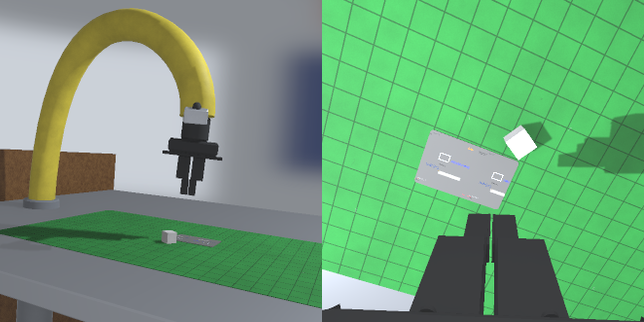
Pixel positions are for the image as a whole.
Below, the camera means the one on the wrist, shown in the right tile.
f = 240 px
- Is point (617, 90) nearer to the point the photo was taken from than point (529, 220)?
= yes
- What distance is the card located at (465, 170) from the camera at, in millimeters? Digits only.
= 223
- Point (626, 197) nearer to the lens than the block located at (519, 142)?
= no
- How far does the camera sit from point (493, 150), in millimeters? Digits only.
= 217
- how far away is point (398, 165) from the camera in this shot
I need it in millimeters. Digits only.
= 221
